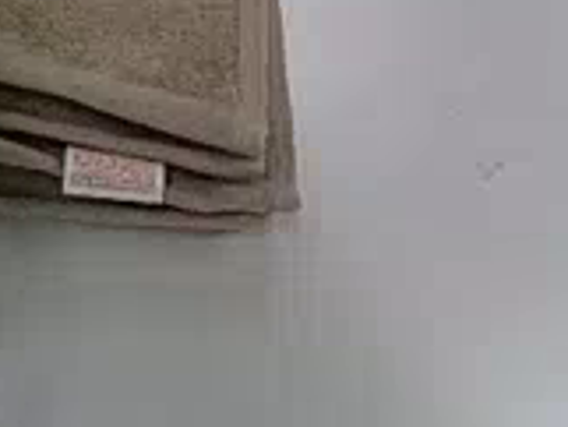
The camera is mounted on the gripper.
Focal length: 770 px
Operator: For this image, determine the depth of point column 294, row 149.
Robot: About 26.7 cm.
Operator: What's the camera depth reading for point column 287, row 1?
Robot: Its depth is about 31.0 cm.
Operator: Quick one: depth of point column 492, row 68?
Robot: About 32.5 cm from the camera.
